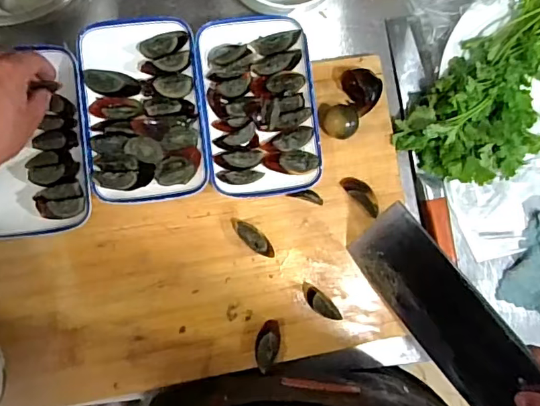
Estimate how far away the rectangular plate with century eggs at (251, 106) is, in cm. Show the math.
Endpoints: (247, 17), (268, 196)
Real span ≈ 19.4 cm
Apparent span = √((268 − 247)² + (196 − 17)²) = 180 px
Focal length ≈ 490 px
Depth = focal length × real span / apparent span = 490 × 19.4 / 180 = 52.8 cm
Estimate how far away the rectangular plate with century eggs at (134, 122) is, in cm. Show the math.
Endpoints: (133, 19), (150, 201)
Real span ≈ 19.1 cm
Apparent span = √((150 − 133)² + (201 − 19)²) = 183 px
Depth = focal length × real span / apparent span = 490 × 19.1 / 183 = 51.1 cm
